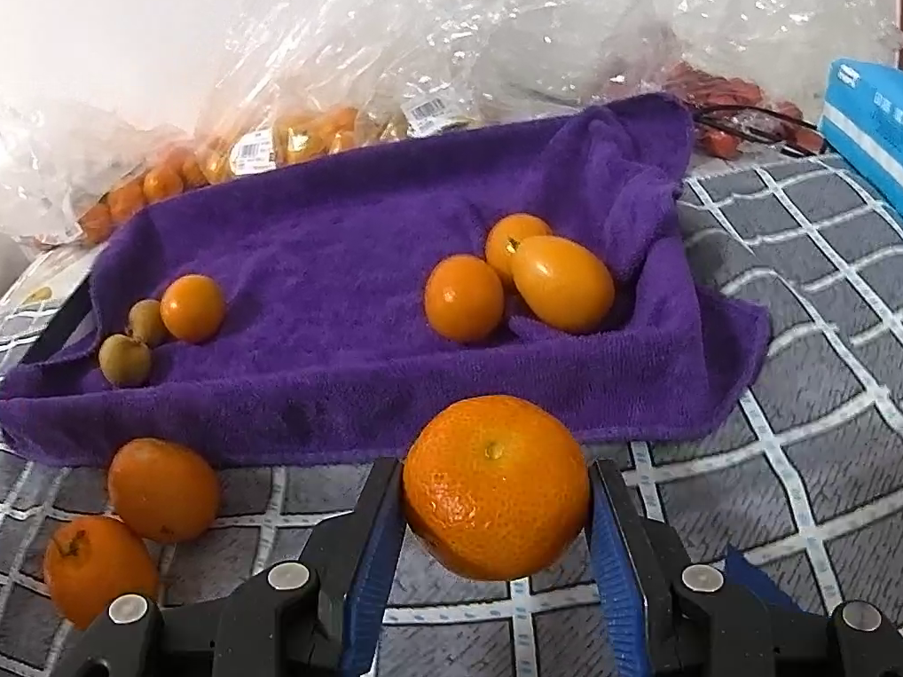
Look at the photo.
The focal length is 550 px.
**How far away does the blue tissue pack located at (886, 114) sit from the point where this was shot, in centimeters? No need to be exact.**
22

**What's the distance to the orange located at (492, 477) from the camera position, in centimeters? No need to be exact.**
10

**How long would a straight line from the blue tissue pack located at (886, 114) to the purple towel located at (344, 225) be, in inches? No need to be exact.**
13

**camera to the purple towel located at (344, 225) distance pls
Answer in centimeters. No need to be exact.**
32

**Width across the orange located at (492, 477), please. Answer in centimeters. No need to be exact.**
4

